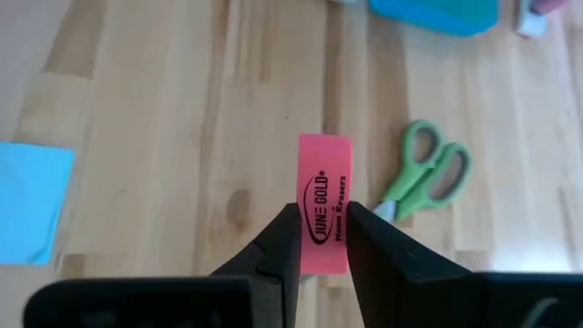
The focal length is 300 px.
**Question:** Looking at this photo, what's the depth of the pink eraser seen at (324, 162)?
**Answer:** 4.0 in.

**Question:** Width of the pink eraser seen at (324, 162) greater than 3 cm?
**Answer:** No.

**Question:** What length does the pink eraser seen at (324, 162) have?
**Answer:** 1.9 in.

